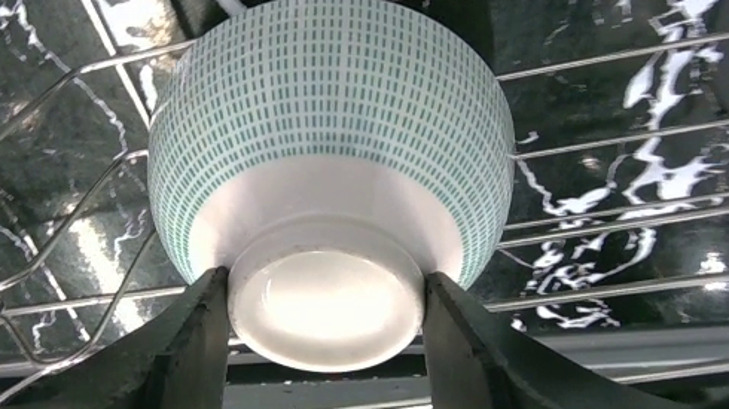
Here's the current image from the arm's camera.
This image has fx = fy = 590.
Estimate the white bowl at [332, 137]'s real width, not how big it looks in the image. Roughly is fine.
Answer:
3 in
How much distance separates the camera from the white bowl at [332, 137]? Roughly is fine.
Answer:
5 in
